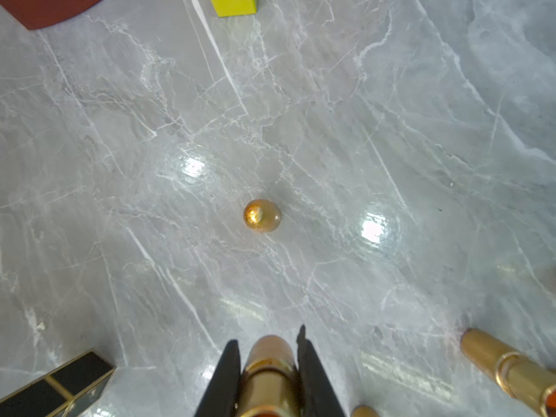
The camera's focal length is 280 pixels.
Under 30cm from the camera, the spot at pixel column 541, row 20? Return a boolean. true
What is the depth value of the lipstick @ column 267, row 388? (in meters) 0.071m
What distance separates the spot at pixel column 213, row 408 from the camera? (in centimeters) 6.8cm
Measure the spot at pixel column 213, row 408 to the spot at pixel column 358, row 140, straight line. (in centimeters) 16.4cm
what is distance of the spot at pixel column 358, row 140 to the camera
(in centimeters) 19.0cm
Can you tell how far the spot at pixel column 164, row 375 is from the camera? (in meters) 0.194m
